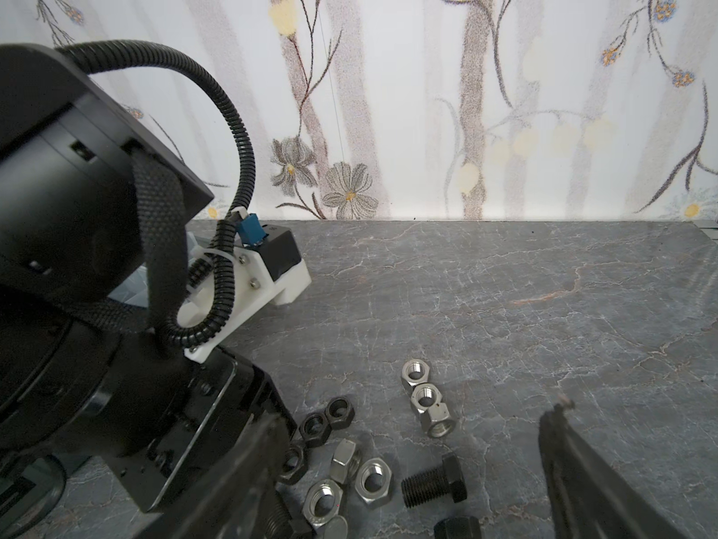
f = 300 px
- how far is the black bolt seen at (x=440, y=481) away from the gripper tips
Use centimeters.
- The black bolt seen at (x=440, y=481) is 13.3 centimeters away.
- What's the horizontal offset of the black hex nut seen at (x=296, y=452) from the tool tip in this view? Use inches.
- From here, 3.2 inches left.
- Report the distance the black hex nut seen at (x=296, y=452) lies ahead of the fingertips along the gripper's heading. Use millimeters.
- 81 millimeters from the fingertips.
